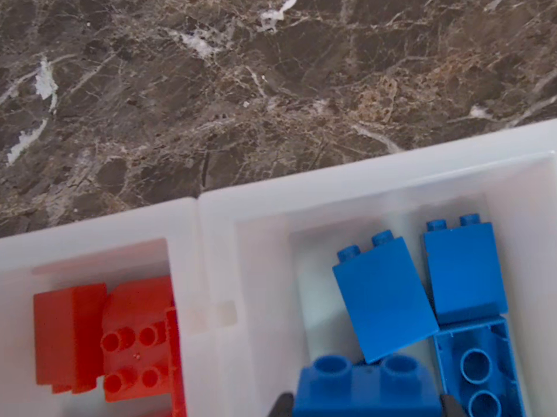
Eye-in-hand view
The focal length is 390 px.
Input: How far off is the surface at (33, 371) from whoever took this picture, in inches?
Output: 8.3 inches
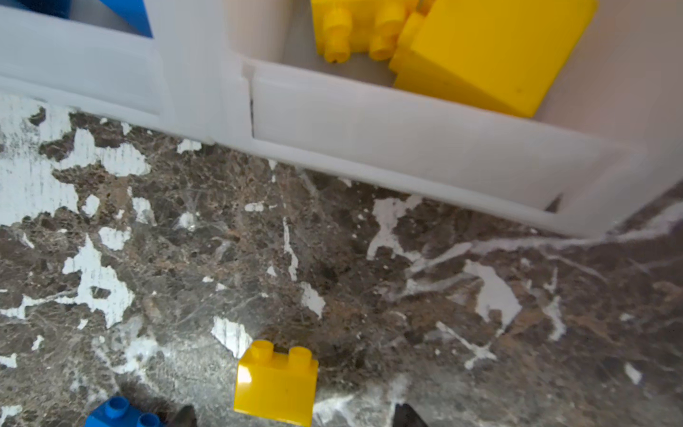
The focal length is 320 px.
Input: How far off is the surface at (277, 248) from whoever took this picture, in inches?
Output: 5.2 inches
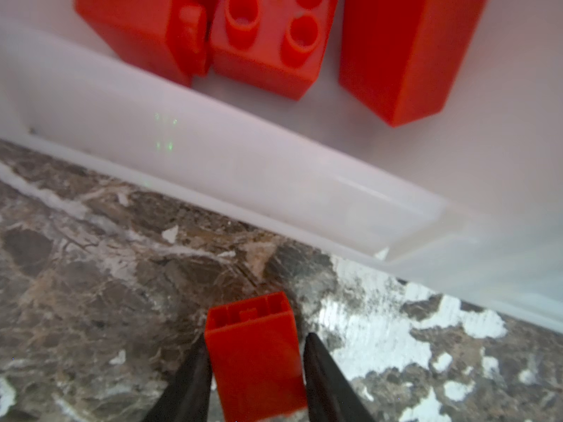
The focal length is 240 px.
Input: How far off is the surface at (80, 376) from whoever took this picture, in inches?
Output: 3.4 inches
